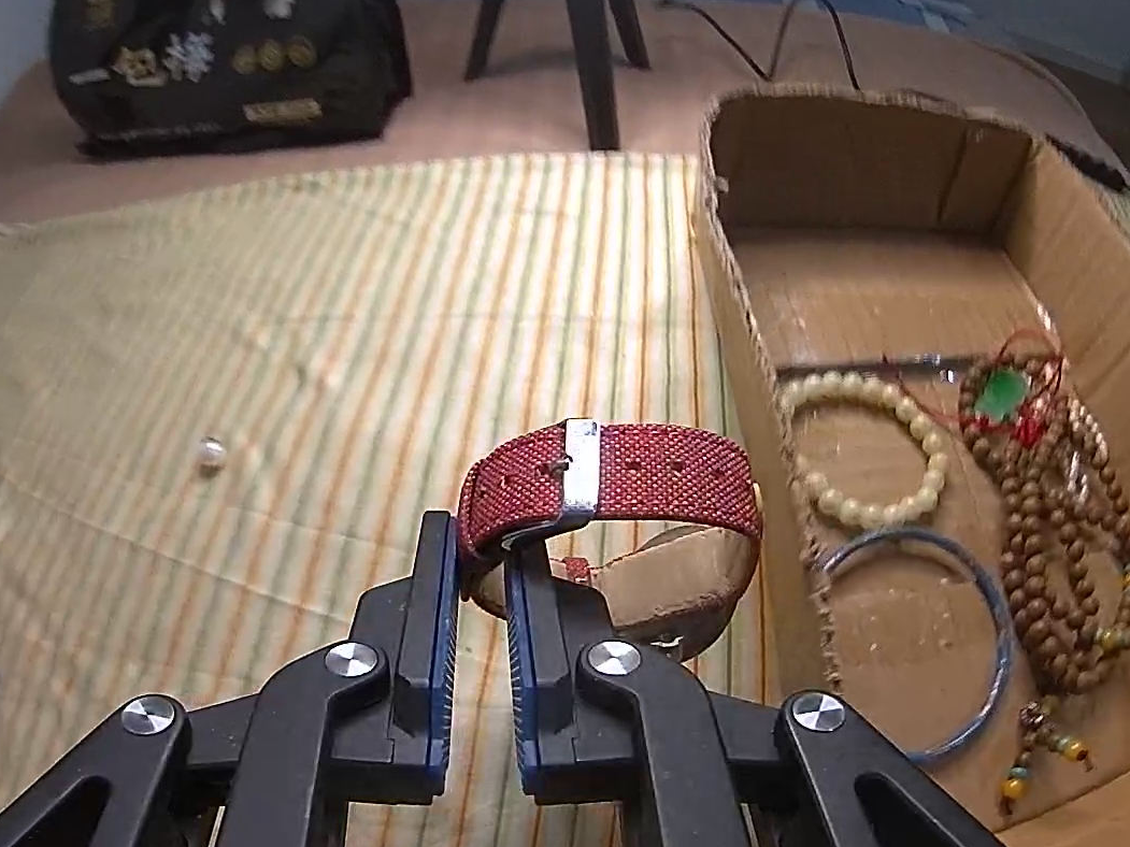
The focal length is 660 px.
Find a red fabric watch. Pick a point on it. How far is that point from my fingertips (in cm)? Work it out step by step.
Where the fingertips would meet: at (485, 542), depth ≈ 12.9 cm
Red fabric watch: at (561, 477), depth ≈ 9.9 cm
Forward = object depth − fingertip depth = 9.9 − 12.9 = -3.0 cm
Right of the fingertips ≈ 1.1 cm
Down from the fingertips ≈ -1.9 cm
Distance = √(forward² + right² + down²) = √((-3.0)² + 1.1² + (-1.9)²) = 3.7 cm
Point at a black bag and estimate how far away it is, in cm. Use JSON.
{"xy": [227, 20], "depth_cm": 32.5}
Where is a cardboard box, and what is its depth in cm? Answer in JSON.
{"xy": [855, 225], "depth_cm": 24.9}
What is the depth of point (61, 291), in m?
0.287
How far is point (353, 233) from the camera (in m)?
0.284
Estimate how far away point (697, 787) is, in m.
0.055
